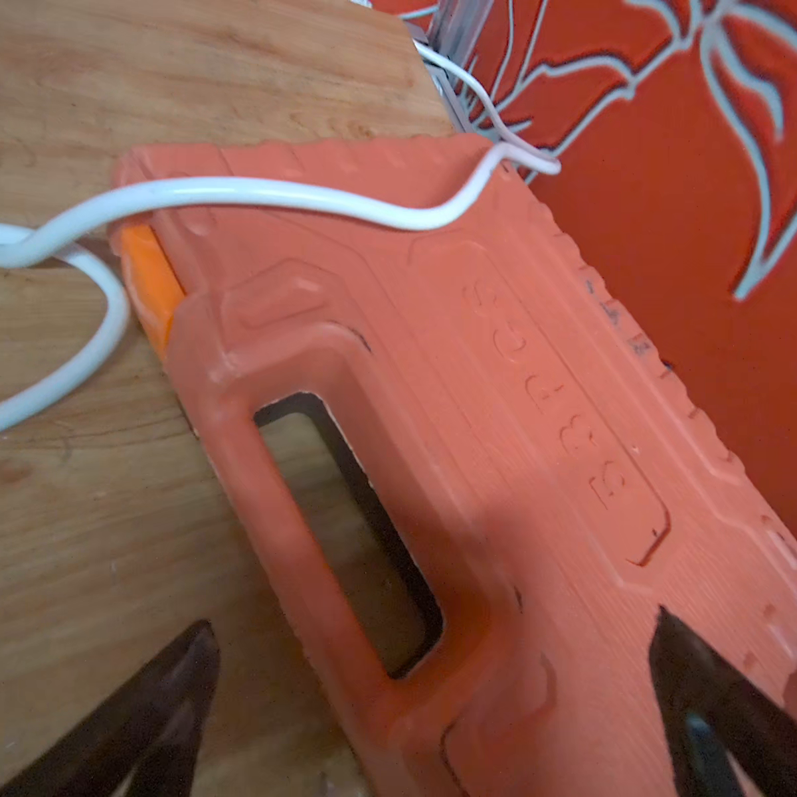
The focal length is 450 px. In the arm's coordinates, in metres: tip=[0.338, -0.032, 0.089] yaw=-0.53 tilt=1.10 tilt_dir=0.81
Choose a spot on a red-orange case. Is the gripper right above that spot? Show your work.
Red-orange case: pixel (572, 502)
Spot straight below the gripper: (389, 656)
Error right in the picture ≈ 0.062 m
Error up in the picture ≈ 0.045 m
Picture right, in the arm's axes = (cos(yaw), sin(yaw)) = (cos(-0.53), sin(-0.53)) = (0.863, -0.506)
Picture up, in the arm's axes = (-sin(yaw), cos(yaw)) = (0.506, 0.863)
Move = error right * picture right + error up * picture up = 0.062 * (0.863, -0.506) + 0.045 * (0.506, 0.863) = (0.076, 0.007) m
Target = tip + move = (0.338, -0.032) + (0.076, 0.007) = (0.414, -0.025) m
Distance to move = sqrt(0.076^2 + 0.007^2) = 0.076 m
Lined up (within 0.02 m)? 0.076 >= 0.02, so no
